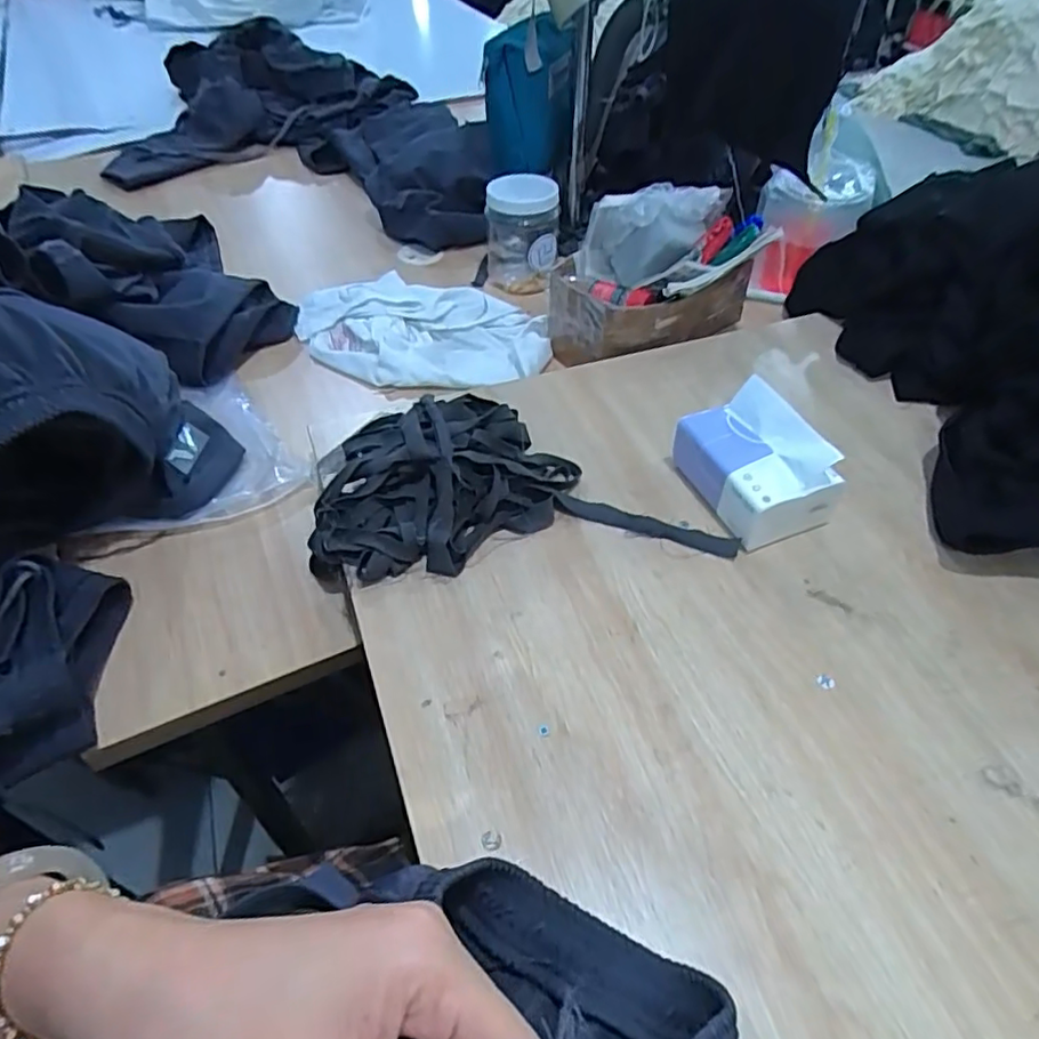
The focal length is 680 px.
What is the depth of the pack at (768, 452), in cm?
57.5
